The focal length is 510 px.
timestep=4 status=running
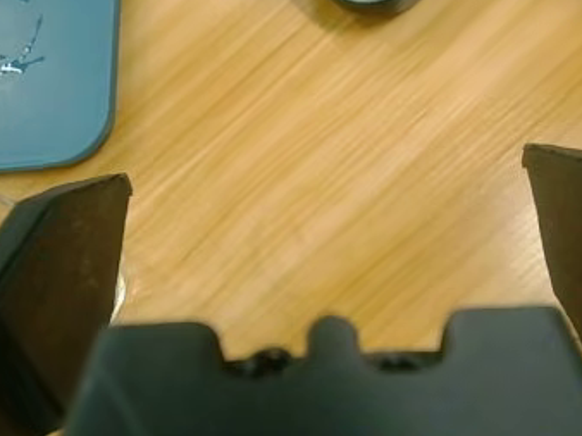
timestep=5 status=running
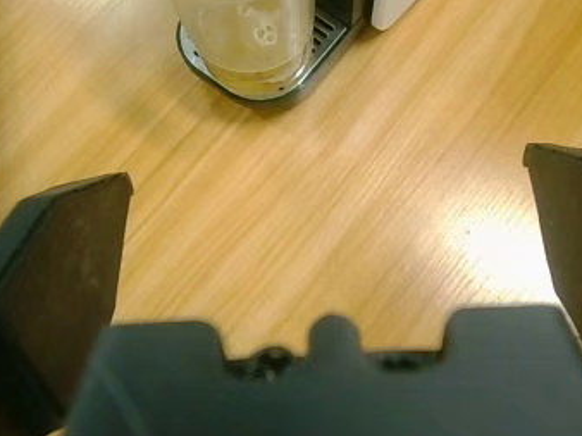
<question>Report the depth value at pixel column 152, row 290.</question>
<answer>11.3 in</answer>
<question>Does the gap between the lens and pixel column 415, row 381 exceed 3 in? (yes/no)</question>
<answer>no</answer>
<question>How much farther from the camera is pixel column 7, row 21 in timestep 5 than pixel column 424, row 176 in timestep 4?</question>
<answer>2.1 in</answer>
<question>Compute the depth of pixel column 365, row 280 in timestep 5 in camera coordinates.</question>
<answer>11.1 in</answer>
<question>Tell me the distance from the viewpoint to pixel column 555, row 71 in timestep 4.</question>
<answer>11.0 in</answer>
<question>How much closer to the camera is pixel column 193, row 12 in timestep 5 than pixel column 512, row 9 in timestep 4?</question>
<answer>2.4 in</answer>
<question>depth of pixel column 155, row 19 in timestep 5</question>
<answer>13.0 in</answer>
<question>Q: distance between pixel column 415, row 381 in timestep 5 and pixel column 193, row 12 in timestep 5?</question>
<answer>8.6 in</answer>
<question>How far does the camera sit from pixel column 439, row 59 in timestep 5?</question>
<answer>12.4 in</answer>
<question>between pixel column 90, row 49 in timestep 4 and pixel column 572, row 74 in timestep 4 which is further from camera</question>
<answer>pixel column 90, row 49 in timestep 4</answer>
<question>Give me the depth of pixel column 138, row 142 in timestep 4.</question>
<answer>12.8 in</answer>
